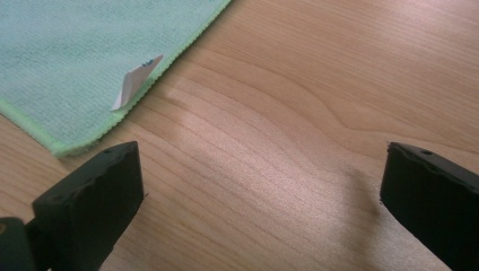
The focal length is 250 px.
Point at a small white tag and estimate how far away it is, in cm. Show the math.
Location: (135, 76)
Opposite edges: (112, 108), (148, 61)
Apparent size = √((148 - 112)² + (108 - 61)²) = 59 px
Actual size ≈ 3.1 cm
Depth = focal length · actual size / apparent size = 250 · 3.1 / 59 = 13.1 cm
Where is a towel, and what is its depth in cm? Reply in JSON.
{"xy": [75, 42], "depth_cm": 14.8}
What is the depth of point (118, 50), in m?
0.143
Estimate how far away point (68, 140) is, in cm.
12.0
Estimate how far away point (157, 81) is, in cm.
13.2
